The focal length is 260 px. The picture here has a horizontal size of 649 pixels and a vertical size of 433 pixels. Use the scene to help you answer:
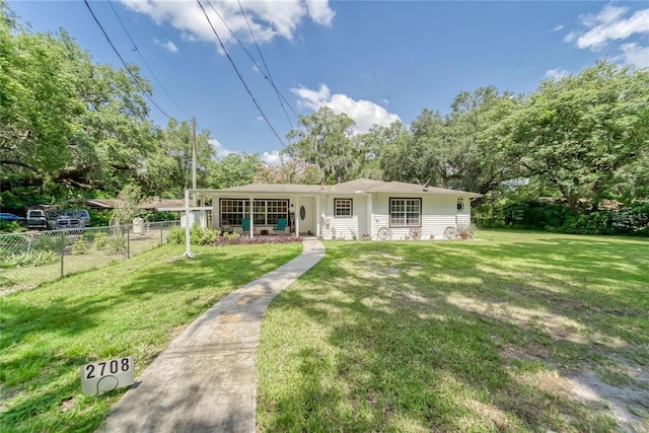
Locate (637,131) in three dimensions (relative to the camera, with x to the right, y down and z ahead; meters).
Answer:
(18.08, -4.92, 14.90)

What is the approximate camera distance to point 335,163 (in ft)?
96.0

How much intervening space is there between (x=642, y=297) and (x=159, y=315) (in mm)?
8024

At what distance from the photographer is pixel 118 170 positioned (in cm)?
1817

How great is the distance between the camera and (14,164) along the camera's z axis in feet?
43.3

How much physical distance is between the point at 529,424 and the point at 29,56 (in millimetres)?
15158

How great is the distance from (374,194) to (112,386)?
11.5 meters

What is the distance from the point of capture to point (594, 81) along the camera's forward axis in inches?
677

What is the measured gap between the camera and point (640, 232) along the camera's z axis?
1561 cm

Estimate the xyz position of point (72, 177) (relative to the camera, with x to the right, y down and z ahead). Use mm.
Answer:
(-18379, -2810, 18797)

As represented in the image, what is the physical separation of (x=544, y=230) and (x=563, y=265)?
1517 centimetres

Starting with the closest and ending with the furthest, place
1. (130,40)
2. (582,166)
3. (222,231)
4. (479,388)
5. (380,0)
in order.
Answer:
1. (479,388)
2. (130,40)
3. (380,0)
4. (222,231)
5. (582,166)

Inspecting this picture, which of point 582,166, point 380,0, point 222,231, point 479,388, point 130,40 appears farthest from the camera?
point 582,166

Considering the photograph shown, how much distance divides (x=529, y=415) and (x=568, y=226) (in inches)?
854

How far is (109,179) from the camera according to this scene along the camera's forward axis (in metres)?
16.2

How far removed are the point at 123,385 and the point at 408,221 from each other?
12.7m

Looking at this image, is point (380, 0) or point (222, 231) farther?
point (222, 231)

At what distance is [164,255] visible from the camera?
8375 mm

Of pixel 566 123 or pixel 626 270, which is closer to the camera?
pixel 626 270

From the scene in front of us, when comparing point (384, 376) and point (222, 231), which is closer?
point (384, 376)

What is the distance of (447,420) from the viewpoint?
189 centimetres

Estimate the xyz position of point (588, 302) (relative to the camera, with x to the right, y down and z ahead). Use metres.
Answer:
(4.41, 1.44, 4.30)

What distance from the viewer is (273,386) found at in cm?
223
